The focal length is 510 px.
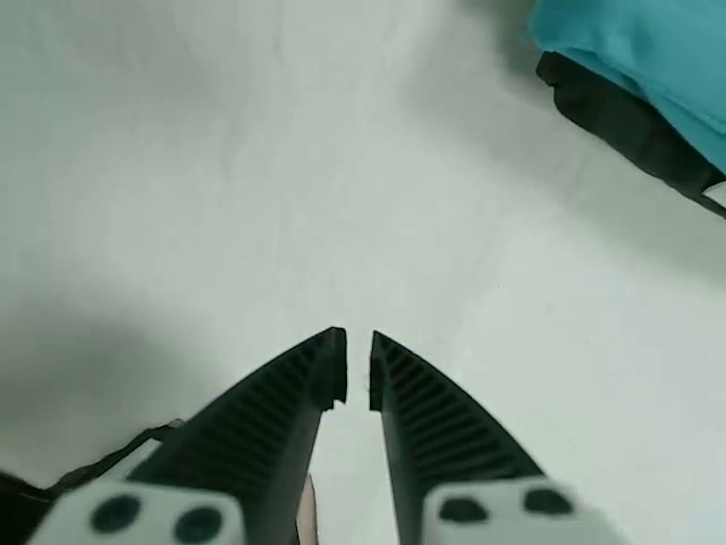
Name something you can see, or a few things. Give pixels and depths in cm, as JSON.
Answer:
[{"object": "black shirt", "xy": [619, 120], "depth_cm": 19.3}, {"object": "teal shirt", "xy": [646, 56], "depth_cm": 16.3}]

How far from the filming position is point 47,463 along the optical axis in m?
0.237

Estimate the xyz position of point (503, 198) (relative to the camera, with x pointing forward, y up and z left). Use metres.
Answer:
(0.237, 0.035, -0.060)

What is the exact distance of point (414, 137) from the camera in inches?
8.98

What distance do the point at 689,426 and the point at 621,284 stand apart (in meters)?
0.091

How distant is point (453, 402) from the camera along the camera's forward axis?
0.105 metres

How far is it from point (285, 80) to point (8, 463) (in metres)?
0.216

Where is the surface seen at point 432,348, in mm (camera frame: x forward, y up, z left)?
(247, -36, -28)

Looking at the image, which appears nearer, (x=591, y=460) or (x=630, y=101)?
(x=630, y=101)

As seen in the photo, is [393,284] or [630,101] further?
[393,284]

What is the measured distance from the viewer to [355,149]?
0.226 meters

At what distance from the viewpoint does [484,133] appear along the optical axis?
0.231 meters

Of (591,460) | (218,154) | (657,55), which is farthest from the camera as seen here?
(591,460)

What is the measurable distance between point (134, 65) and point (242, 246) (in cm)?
8.5

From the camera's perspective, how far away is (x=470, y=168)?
0.233 meters

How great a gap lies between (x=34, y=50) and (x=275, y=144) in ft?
0.333

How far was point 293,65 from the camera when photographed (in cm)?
21.7

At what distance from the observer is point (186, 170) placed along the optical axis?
22.0cm
